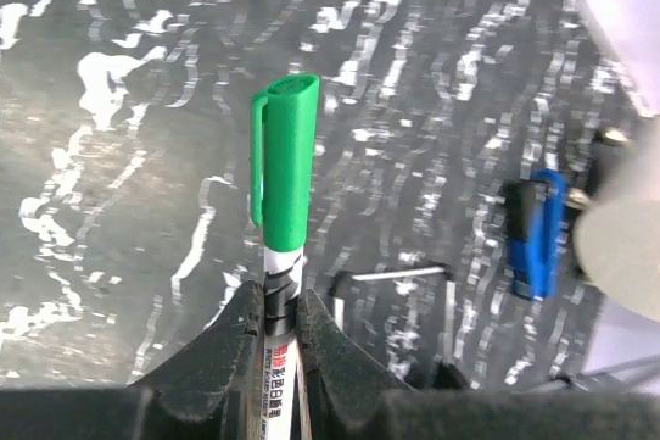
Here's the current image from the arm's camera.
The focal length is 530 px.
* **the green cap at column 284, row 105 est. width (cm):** 1.4
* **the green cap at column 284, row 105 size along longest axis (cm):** 4.1
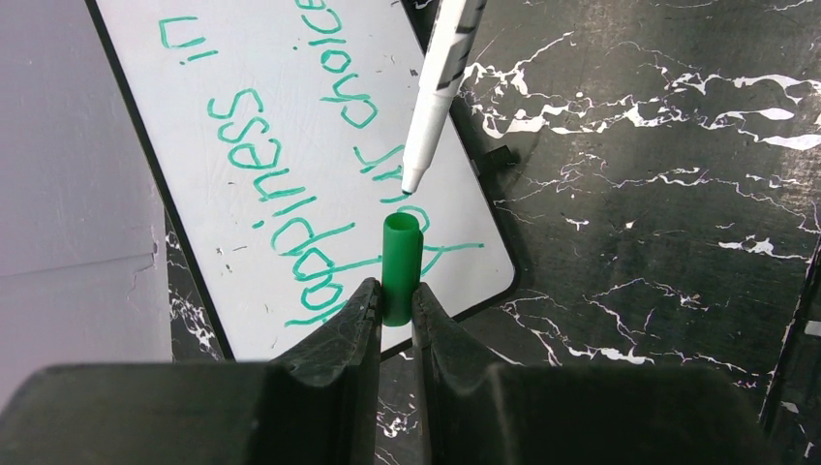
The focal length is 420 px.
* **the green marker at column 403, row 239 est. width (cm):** 1.2
